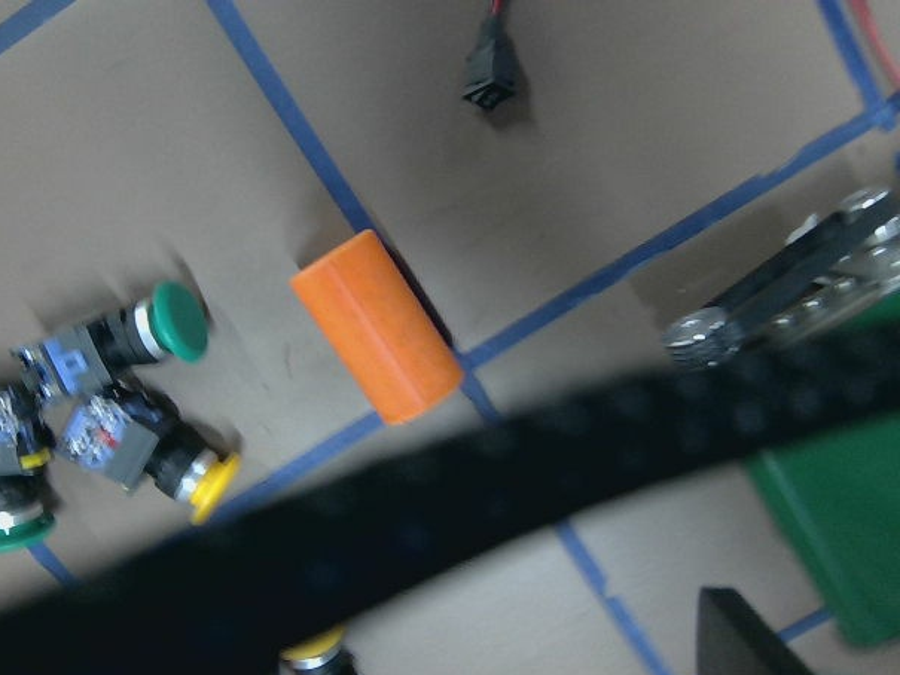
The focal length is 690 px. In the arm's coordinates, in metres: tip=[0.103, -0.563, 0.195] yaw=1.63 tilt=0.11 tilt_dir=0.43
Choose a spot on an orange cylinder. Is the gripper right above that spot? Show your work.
Orange cylinder: at (356, 293)
Where the gripper would land: (442, 406)
Offset right in the picture ≈ -0.038 m
Offset up in the picture ≈ 0.054 m
Picture right, in the arm's axes = (cos(yaw), sin(yaw)) = (cos(1.63), sin(1.63)) = (-0.059, 0.998)
Picture up, in the arm's axes = (-sin(yaw), cos(yaw)) = (-0.998, -0.059)
Move = offset right × picture right + offset up × picture up = -0.038 × (-0.059, 0.998) + 0.054 × (-0.998, -0.059) = (-0.052, -0.041) m
Goal = tip + move = (0.103, -0.563) + (-0.052, -0.041) = (0.051, -0.604) m
Length of the move = √((-0.052)² + (-0.041)²) = 0.066 m
Lined up (within 0.02 m)? 0.066 ≥ 0.02, so no
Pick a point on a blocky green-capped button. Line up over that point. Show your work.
Blocky green-capped button: at (177, 318)
Where the gripper would land: (442, 406)
Offset right in the picture ≈ -0.119 m
Offset up in the picture ≈ 0.044 m
Picture right, in the arm's axes = (cos(yaw), sin(yaw)) = (cos(1.63), sin(1.63)) = (-0.059, 0.998)
Picture up, in the arm's axes = (-sin(yaw), cos(yaw)) = (-0.998, -0.059)
Move = offset right × picture right + offset up × picture up = -0.119 × (-0.059, 0.998) + 0.044 × (-0.998, -0.059) = (-0.037, -0.121) m
Goal = tip + move = (0.103, -0.563) + (-0.037, -0.121) = (0.066, -0.684) m
Length of the move = √((-0.037)² + (-0.121)²) = 0.127 m
Lined up before the move (within 0.02 m)? 0.127 ≥ 0.02, so no
